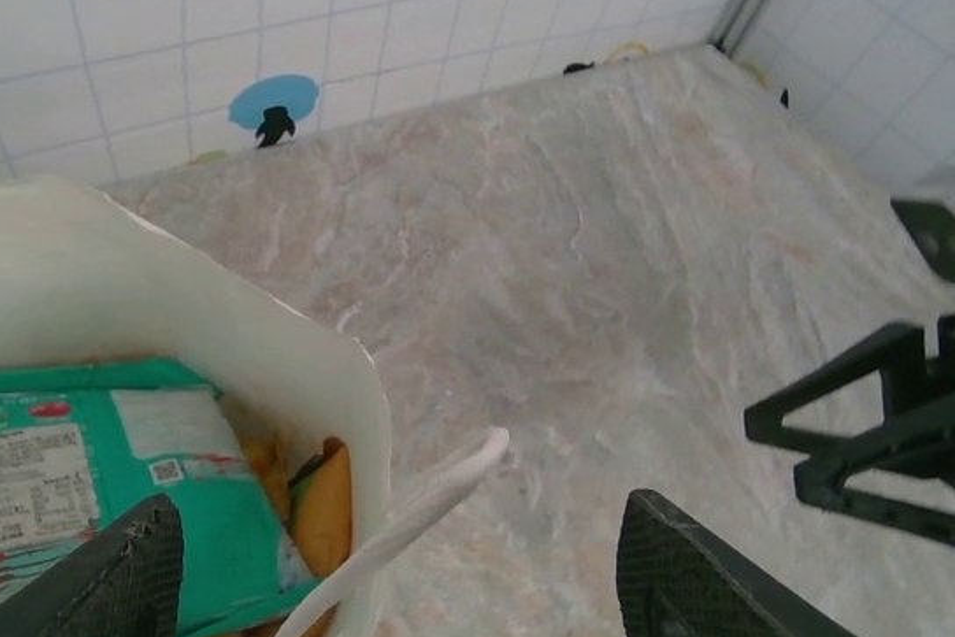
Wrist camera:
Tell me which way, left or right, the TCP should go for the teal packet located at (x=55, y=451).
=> left
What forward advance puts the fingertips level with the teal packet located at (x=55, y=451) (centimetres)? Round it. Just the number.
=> 16
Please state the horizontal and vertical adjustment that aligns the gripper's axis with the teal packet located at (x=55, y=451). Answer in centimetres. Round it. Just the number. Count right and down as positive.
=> -15, 12
